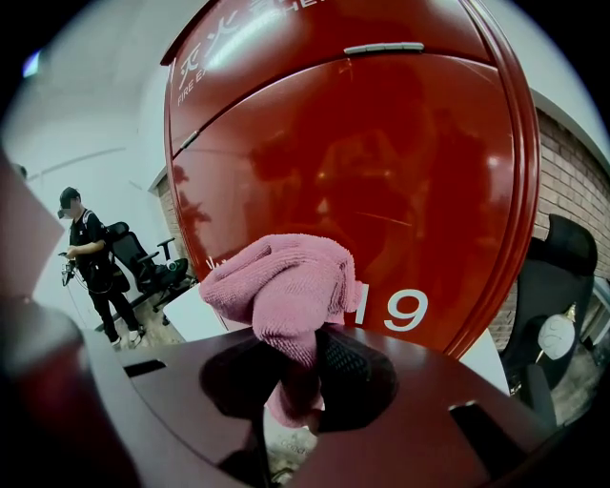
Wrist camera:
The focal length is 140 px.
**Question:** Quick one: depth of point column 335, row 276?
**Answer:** 81 millimeters

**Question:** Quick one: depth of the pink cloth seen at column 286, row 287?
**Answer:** 73 millimeters

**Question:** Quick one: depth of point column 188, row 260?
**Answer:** 1550 millimeters

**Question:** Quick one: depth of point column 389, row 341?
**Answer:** 66 millimeters

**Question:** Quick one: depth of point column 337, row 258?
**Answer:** 84 millimeters

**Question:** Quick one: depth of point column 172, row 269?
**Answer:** 1199 millimeters

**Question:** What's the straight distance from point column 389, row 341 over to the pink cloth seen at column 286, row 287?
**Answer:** 66 millimeters

